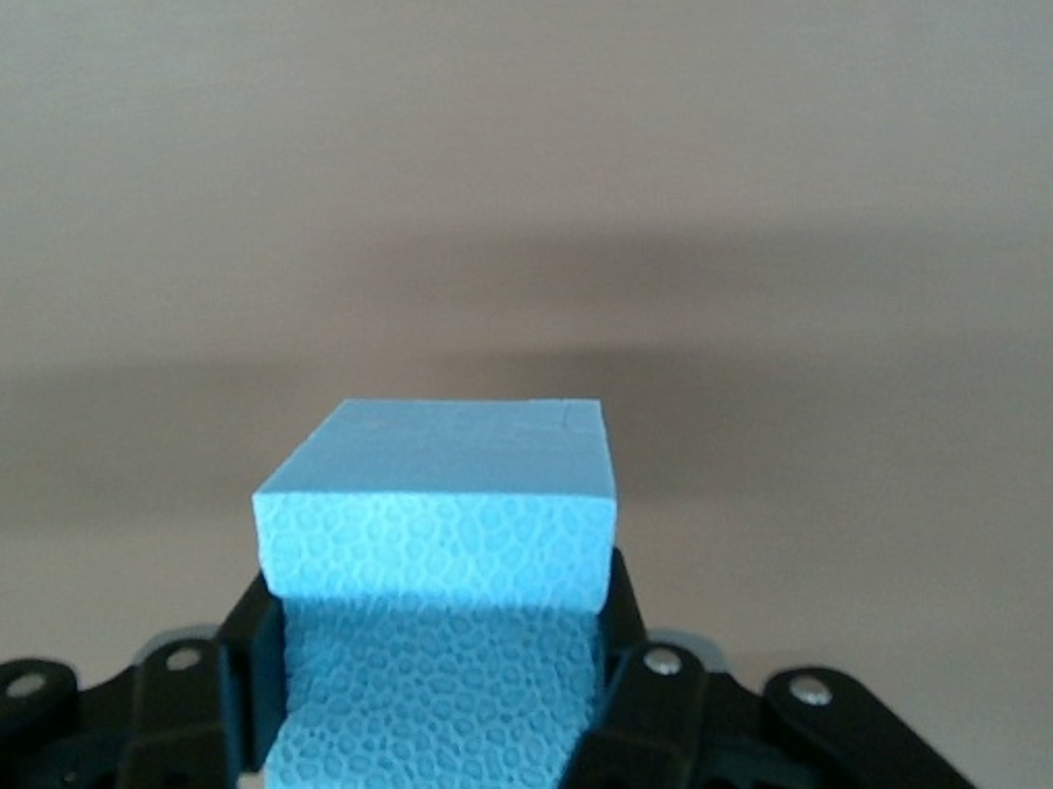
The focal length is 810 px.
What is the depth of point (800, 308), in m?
0.333
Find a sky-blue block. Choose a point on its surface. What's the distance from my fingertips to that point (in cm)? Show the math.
Where the fingertips would meet: at (452, 586), depth: about 16.4 cm
Sky-blue block: at (447, 503), depth: about 12.5 cm
Forward = object depth - fingertip depth = 12.5 - 16.4 = -3.9 cm
Right of the fingertips: about 0.2 cm
Down from the fingertips: about -2.7 cm
Distance = sqrt(forward^2 + right^2 + down^2) = sqrt((-3.9)^2 + 0.2^2 + (-2.7)^2) = 4.7 cm
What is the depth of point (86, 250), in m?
0.299
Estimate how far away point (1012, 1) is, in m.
0.315
